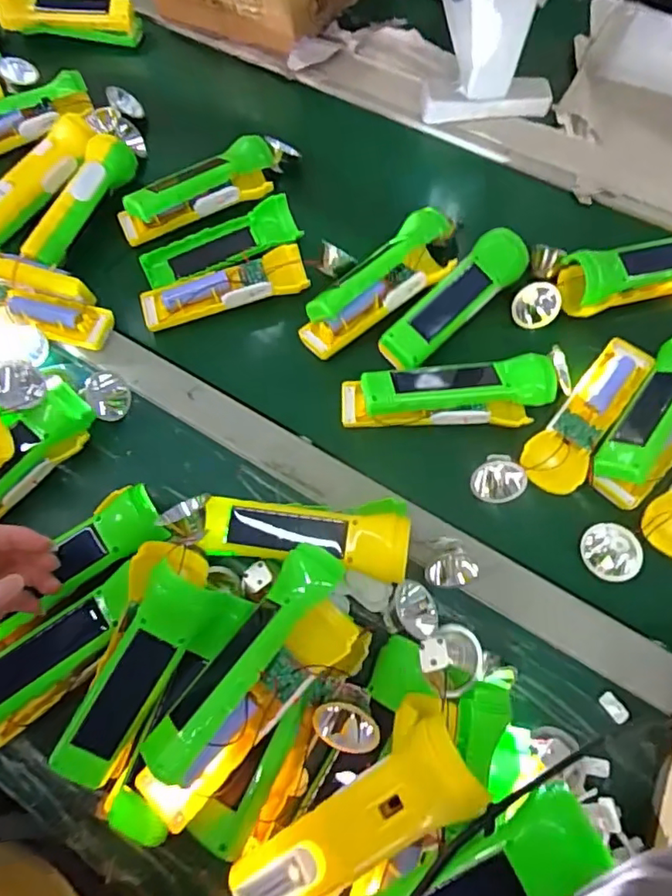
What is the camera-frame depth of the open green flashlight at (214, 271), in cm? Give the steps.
Edge pixels: (139, 296), (300, 251)
Physical size across the view ≈ 16.9 cm
Apparent size = √((300 − 139)² + (296 − 251)²) = 167 px
Focal length ≈ 560 px
Depth = focal length × physical size / apparent size = 560 × 16.9 / 167 = 56.7 cm
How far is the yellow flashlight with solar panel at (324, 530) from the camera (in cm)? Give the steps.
Edge pixels: (204, 516), (410, 548)
Physical size across the view ≈ 16.5 cm
Apparent size = √((410 − 204)² + (548 − 516)²) = 208 px
Depth = focal length × physical size / apparent size = 560 × 16.5 / 208 = 44.4 cm
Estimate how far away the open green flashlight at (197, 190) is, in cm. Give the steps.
Edge pixels: (123, 234), (292, 147)
Physical size across the view ≈ 20.0 cm
Apparent size = √((292 − 123)² + (234 − 147)²) = 190 px
Depth = focal length × physical size / apparent size = 560 × 20.0 / 190 = 58.9 cm
